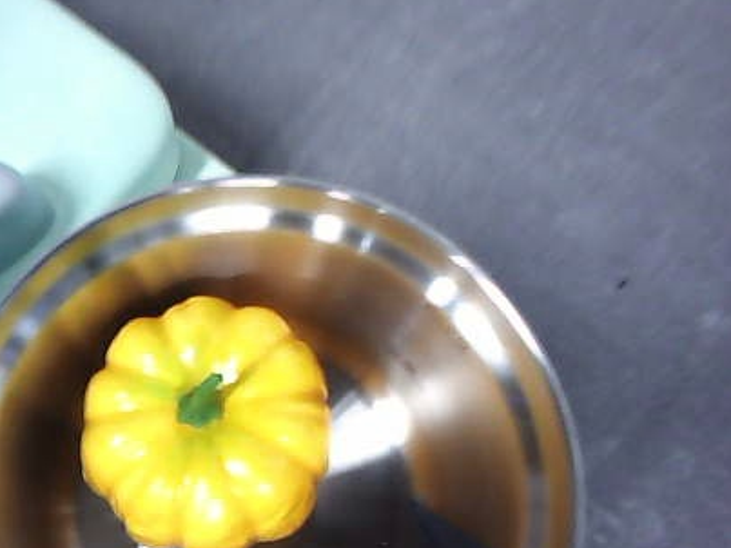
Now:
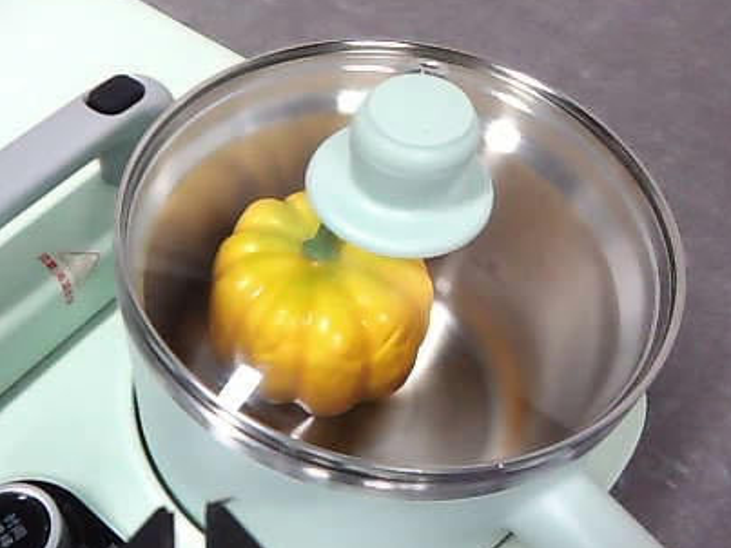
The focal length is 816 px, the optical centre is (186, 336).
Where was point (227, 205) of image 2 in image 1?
[93, 339]
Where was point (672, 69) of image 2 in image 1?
out of view
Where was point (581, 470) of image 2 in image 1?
out of view
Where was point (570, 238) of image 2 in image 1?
[481, 437]
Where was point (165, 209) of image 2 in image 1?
[5, 392]
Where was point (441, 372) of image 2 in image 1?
[349, 488]
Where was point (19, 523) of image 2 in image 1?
out of view
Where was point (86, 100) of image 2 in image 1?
out of view
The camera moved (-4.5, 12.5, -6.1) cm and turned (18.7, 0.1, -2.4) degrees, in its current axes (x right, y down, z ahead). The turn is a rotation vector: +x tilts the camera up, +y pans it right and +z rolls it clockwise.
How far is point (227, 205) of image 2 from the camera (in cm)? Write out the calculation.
In image 1: (93, 339)
Lens distortion: small
Corrected for the turn = (93, 339) rotated by (-18.7, -0.1, 2.4) degrees = (80, 611)
Disparity in y = 611 - 205 = 406 px
Pixels from centre = 611 - 336 = 275 px
Depth = (focal length * move down - pixels from centre * move ahead) / disparity = (816 * 12.5 - 275 * (-6.1)) / 406 = (10200 - (-1677.5)) / 406 = 11877.5 / 406 = 29.3 cm
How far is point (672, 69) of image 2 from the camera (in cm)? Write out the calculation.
In image 1: out of view, so can't triangulate
Estimated depth ≈ 48.5 cm
